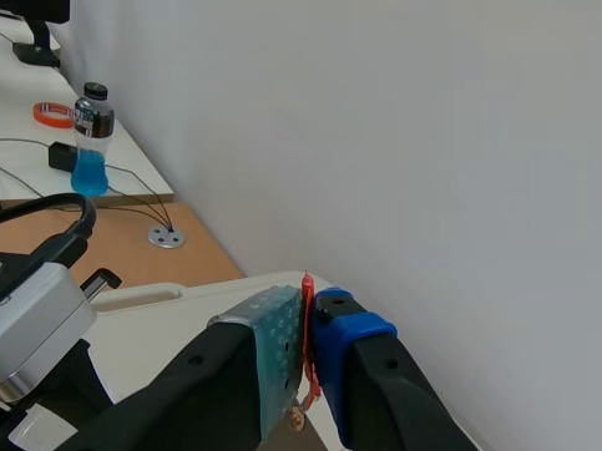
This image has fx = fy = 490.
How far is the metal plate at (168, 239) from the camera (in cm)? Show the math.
Actual size ~ 7.3 cm
Opposite edges: (148, 231), (182, 243)
Size in pixels = sqrt((182 - 148)**2 + (243 - 231)**2) = 36 px
Depth = focal length * actual size / size in pixels = 490 * 7.3 / 36 = 99.4 cm
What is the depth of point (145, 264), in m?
0.93
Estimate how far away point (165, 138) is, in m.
1.14
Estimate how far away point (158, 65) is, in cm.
108.6
